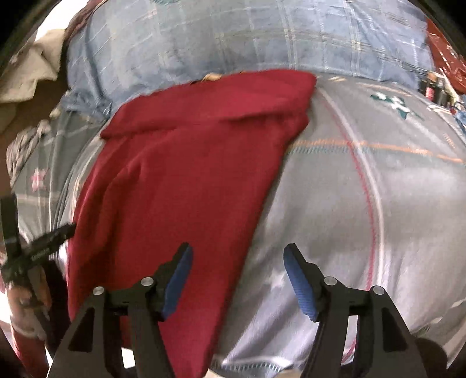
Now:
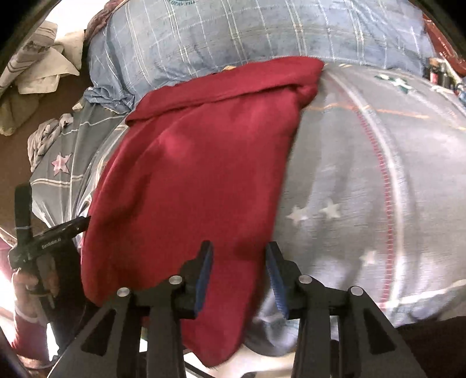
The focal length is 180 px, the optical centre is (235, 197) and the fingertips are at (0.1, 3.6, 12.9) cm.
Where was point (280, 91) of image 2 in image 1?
[267, 118]
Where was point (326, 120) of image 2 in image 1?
[316, 159]
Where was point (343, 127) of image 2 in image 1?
[335, 172]
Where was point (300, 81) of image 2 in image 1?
[290, 108]
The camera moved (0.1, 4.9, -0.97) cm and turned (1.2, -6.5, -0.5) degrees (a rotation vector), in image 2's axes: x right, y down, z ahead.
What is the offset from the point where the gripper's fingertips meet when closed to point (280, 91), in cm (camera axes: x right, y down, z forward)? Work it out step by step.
In image 1: (267, 118)
Lens distortion: too large to triangulate
Estimated depth: about 18.2 cm
Right of the camera: about 5.3 cm
Down from the camera: about -12.7 cm
From the fingertips = (right, down, depth) - fingertips = (5.3, -12.7, 18.2) - (0.1, 3.6, 12.9) = (5.2, -16.3, 5.3) cm
Between the fingers? no
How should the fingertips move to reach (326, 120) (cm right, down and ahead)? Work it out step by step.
In image 1: (316, 159)
Lens distortion: too large to triangulate
Estimated depth: about 15.5 cm
Right of the camera: about 9.4 cm
Down from the camera: about -8.0 cm
From the fingertips = (right, down, depth) - fingertips = (9.4, -8.0, 15.5) - (0.1, 3.6, 12.9) = (9.3, -11.6, 2.6) cm
Between the fingers? no
